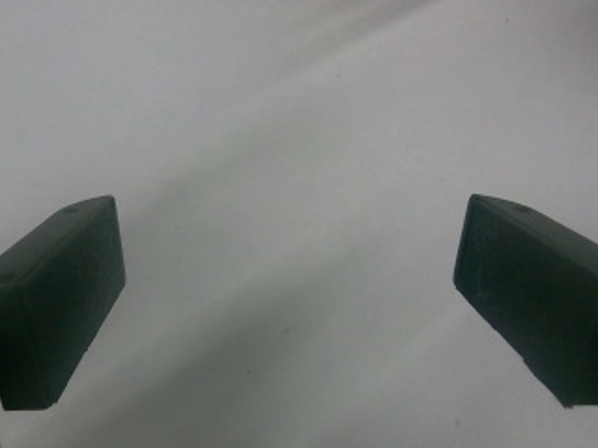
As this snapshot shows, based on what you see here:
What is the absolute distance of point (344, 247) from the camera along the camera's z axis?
0.15 meters

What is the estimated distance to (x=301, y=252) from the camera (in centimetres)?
14.8

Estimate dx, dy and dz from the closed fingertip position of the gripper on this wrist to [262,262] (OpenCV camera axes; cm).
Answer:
(-1.3, 1.2, 3.3)

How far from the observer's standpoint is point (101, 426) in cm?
11.8

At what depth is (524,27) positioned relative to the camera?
0.21 meters

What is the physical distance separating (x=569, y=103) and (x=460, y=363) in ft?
0.44

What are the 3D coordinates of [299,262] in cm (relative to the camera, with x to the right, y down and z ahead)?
(0.0, 1.4, 14.7)

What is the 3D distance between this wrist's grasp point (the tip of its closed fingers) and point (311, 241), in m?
0.04

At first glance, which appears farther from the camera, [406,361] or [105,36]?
[105,36]

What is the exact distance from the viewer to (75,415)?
0.386 feet

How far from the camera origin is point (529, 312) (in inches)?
3.26

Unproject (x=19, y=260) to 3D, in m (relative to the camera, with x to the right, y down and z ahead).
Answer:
(-0.048, 0.006, 0.065)

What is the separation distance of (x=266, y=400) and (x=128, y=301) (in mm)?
56

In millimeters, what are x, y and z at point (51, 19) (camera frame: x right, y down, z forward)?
(-104, -86, 161)

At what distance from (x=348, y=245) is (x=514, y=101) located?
4.23 inches

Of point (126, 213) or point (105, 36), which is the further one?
point (105, 36)

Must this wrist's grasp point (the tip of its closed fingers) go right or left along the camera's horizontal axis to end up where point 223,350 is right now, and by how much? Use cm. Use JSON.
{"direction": "left", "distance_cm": 2.5}

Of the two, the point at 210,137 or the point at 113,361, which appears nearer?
the point at 113,361

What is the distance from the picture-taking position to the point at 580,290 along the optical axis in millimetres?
72

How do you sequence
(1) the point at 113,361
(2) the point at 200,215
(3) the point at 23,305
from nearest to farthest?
(3) the point at 23,305
(1) the point at 113,361
(2) the point at 200,215

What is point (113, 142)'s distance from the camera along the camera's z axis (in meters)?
0.15

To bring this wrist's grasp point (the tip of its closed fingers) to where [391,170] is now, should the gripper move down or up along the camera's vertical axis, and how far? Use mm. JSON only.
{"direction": "up", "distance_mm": 23}

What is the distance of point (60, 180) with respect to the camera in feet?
0.46

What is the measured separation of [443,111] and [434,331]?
9.5cm

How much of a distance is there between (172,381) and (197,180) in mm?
71

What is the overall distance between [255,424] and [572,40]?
0.23 meters

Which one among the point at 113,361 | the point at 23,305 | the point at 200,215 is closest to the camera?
the point at 23,305
